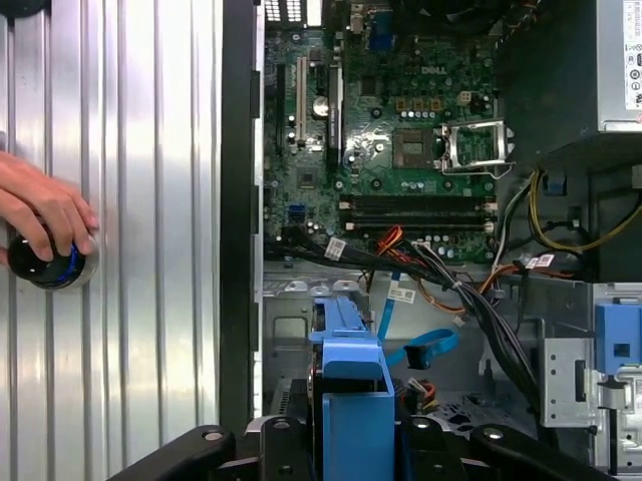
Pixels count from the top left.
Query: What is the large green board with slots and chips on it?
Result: It is a computer motherboard.
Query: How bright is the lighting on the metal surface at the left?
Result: Bright, with shiny reflections
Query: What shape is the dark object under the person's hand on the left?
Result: It looks round.
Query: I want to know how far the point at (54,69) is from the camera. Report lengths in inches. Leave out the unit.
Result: 16.9
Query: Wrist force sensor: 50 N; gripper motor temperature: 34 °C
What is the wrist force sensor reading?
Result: The wrist force sensor reads 50 N.
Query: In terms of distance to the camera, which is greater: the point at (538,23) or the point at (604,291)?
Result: point at (538,23)
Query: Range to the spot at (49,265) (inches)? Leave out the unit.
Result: 14.8
